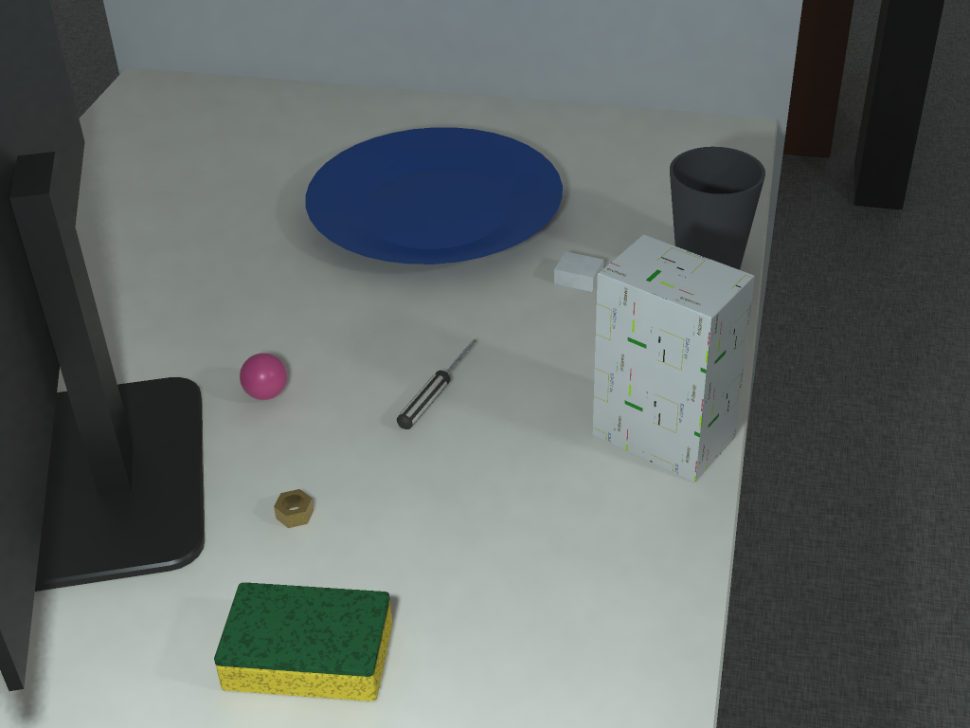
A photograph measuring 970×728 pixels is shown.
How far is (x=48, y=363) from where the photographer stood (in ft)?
2.995

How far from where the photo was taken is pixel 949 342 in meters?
2.147

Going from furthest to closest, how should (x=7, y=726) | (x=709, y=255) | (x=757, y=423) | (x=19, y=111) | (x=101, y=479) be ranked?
(x=757, y=423)
(x=709, y=255)
(x=101, y=479)
(x=19, y=111)
(x=7, y=726)

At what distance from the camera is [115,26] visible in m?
1.585

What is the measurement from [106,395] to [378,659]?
11.26 inches

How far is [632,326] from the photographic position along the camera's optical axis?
0.981 meters

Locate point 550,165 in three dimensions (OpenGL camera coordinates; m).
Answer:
(0.068, 0.204, -1.362)

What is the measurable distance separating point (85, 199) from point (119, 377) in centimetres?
31.1

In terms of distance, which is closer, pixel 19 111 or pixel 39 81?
pixel 19 111

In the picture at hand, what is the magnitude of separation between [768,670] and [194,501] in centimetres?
90.3

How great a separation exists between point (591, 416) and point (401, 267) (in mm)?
278

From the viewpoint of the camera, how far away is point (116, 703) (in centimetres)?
88.4

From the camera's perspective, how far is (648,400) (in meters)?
1.013

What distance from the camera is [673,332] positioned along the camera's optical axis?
0.958 metres

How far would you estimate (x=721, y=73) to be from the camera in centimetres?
145.4

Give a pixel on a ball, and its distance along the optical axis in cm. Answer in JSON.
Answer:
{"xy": [263, 376], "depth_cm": 109.6}

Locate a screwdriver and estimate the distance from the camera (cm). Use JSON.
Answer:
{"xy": [427, 394], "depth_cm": 110.0}

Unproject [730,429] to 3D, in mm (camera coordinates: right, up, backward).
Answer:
(196, -52, -1052)

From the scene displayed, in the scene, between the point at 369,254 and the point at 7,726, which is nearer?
the point at 7,726
